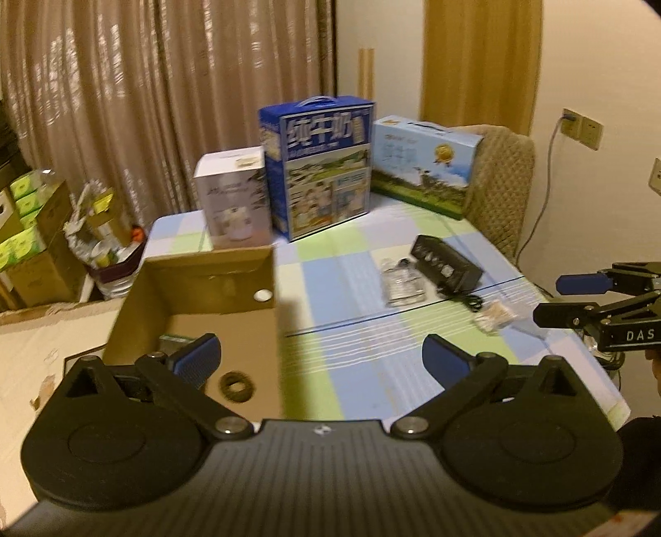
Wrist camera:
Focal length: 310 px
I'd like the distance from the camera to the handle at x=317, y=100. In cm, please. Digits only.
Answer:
58.6
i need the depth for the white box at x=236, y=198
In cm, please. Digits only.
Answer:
57.9
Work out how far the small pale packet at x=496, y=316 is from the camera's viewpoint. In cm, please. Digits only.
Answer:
46.6
